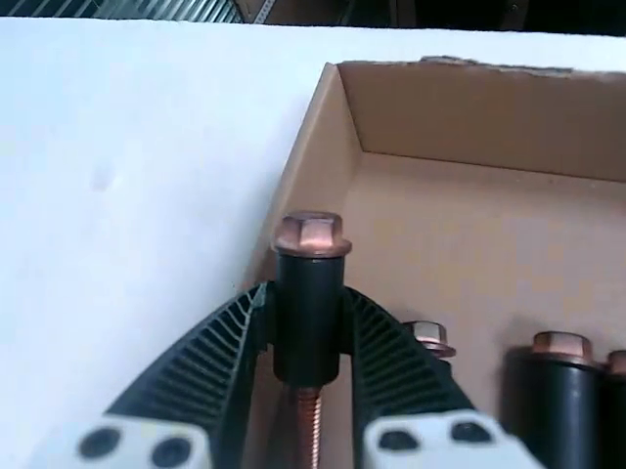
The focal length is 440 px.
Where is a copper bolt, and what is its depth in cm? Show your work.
Location: (428, 332)
Edge pixels: (418, 320), (453, 356)
Apparent span = sqrt((453 - 418)^2 + (356 - 320)^2) = 50 px
Physical span ≈ 1.7 cm
Depth = focal length * physical span / apparent span = 440 * 1.7 / 50 = 15.0 cm
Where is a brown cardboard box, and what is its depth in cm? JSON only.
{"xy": [472, 176], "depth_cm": 18.7}
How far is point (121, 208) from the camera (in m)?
0.23
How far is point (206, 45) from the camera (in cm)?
27.8
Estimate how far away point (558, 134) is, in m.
0.16
